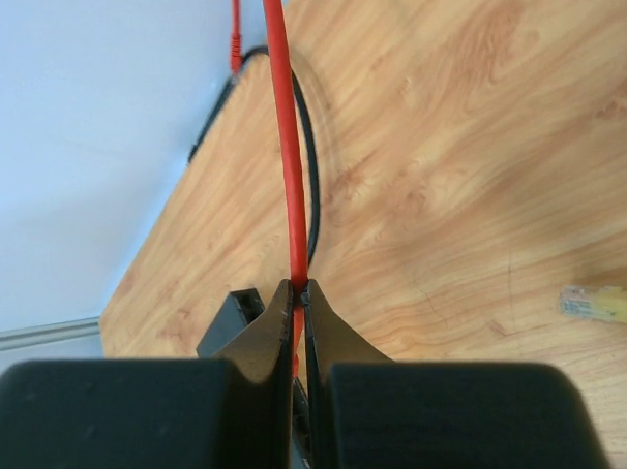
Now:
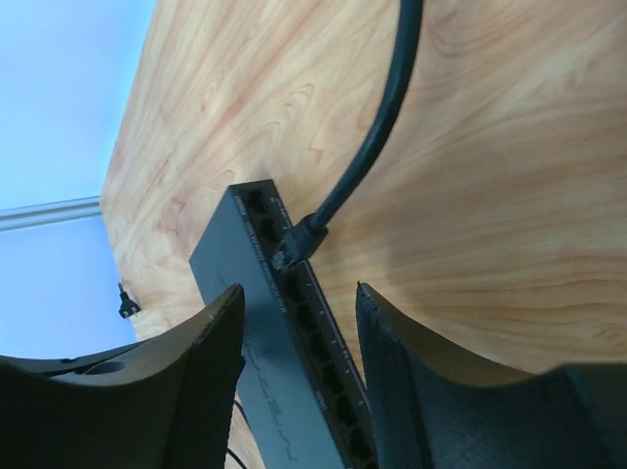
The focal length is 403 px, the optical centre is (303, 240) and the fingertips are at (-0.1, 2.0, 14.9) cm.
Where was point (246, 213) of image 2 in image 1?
[241, 307]
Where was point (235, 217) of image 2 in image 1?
[234, 310]
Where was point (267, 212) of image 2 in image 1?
[253, 307]
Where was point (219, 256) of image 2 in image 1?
[221, 339]
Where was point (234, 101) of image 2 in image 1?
[232, 242]
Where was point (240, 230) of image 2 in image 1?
[237, 318]
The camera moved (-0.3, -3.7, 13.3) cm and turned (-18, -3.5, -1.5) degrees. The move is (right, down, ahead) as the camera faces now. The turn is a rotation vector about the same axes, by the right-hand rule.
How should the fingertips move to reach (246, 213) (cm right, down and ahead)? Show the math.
Match in image 1: (241, 307)
Lens distortion: small
Corrected for the turn = (241, 307) rotated by (18, 3.5, 1.5) degrees = (266, 178)
Shift in y = 178 − 213 = -35 px
Pixels from centre = 178 − 240 = -62 px
Depth = (focal length × move down − pixels from centre × move ahead) ÷ shift = (403 × (-3.7) − (-62) × 13.3) ÷ (-35) = (-1491.1 − (-824.6)) ÷ (-35) = -666.5 ÷ (-35) = 19.0 cm
Right of the camera = (x − centre x) × depth ÷ focal length = (246 − 303) × 19.0 ÷ 403 = -2.7 cm
Down from the camera = (y − centre y) × depth ÷ focal length = (213 − 240) × 19.0 ÷ 403 = -1.3 cm
From the fingertips = (right, down, depth) − fingertips = (-2.7, -1.3, 19.0) − (-0.1, 2.0, 14.9) = (-2.6, -3.3, 4.1) cm
Would closing now pinch that exact spot? no
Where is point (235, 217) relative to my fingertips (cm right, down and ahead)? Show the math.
Match in image 1: (234, 310)
Lens distortion: small
Corrected for the turn = (234, 310) rotated by (18, 3.5, 1.5) degrees = (259, 181)
Shift in y = 181 − 217 = -36 px
Pixels from centre = 181 − 240 = -59 px
Depth = (focal length × move down − pixels from centre × move ahead) ÷ shift = (403 × (-3.7) − (-59) × 13.3) ÷ (-36) = (-1491.1 − (-784.7)) ÷ (-36) = -706.4 ÷ (-36) = 19.6 cm
Right of the camera = (x − centre x) × depth ÷ focal length = (235 − 303) × 19.6 ÷ 403 = -3.3 cm
Down from the camera = (y − centre y) × depth ÷ focal length = (217 − 240) × 19.6 ÷ 403 = -1.1 cm
From the fingertips = (right, down, depth) − fingertips = (-3.3, -1.1, 19.6) − (-0.1, 2.0, 14.9) = (-3.2, -3.1, 4.7) cm
Would closing now pinch that exact spot? no
